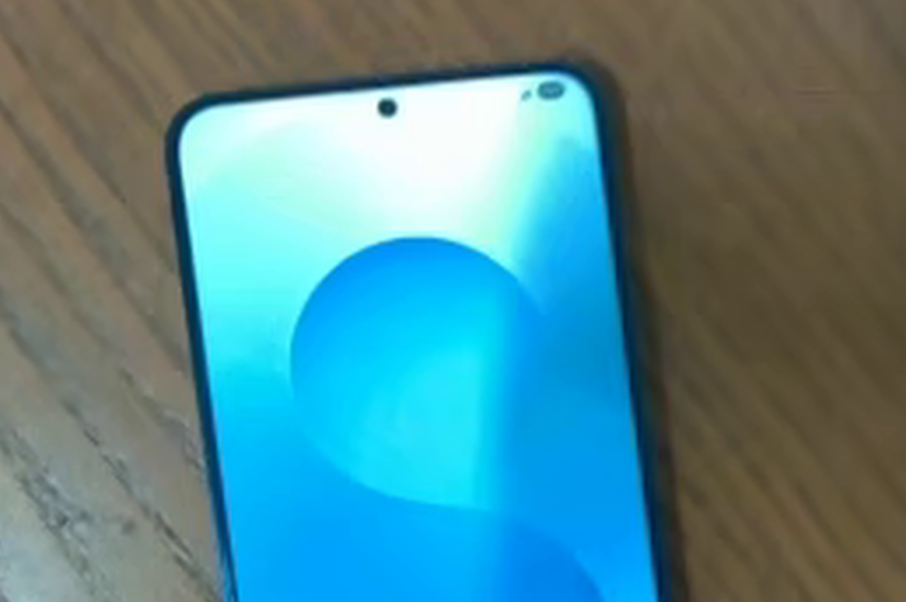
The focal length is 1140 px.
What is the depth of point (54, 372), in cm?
19.9
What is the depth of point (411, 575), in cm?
20.1
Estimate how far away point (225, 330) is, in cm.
19.5
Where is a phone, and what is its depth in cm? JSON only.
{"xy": [400, 225], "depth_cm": 20.0}
